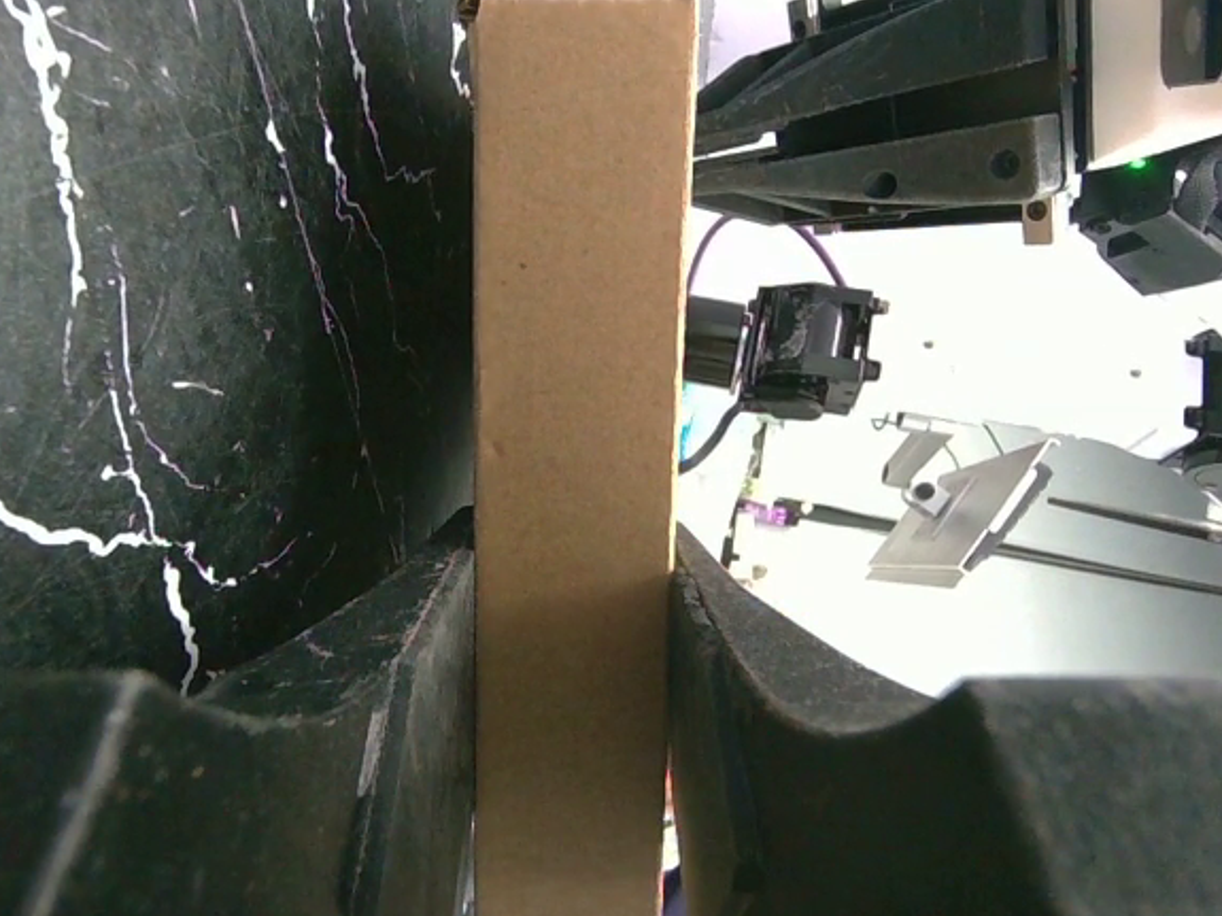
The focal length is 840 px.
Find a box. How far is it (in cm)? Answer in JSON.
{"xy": [581, 62], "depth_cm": 10.3}
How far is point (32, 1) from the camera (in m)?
0.065
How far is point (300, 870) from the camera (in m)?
0.057
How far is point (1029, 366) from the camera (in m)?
0.544
